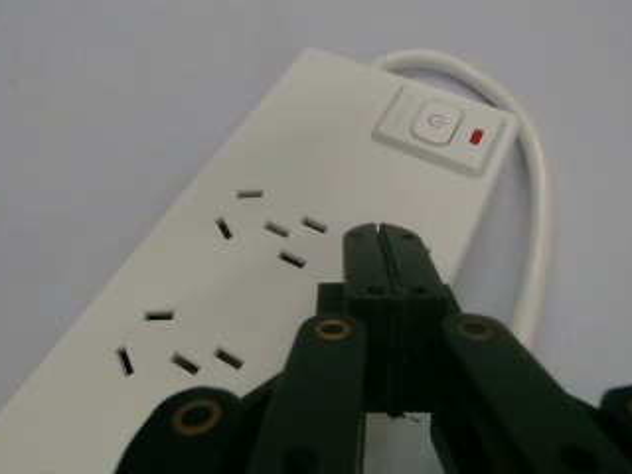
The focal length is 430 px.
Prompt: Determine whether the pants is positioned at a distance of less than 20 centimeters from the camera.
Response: can't see any pants

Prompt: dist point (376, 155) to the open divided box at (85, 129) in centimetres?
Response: no open divided box in view

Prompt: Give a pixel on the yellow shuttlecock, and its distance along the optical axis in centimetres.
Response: no yellow shuttlecock in this image

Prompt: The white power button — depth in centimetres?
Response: 14.1 centimeters

